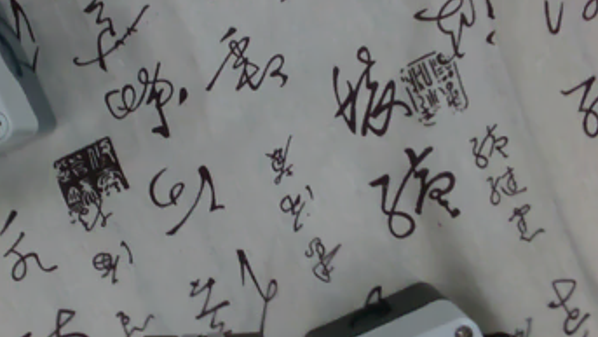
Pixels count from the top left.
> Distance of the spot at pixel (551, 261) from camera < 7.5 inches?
no
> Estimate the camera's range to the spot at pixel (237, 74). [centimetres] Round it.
About 38 centimetres.
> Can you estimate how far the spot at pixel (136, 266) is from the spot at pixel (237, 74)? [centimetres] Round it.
Close to 11 centimetres.
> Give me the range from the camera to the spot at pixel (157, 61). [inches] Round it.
The camera is 15 inches from the spot at pixel (157, 61).
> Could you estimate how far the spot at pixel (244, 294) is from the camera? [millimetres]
Around 391 millimetres.
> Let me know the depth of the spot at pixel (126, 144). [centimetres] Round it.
Estimated at 38 centimetres.
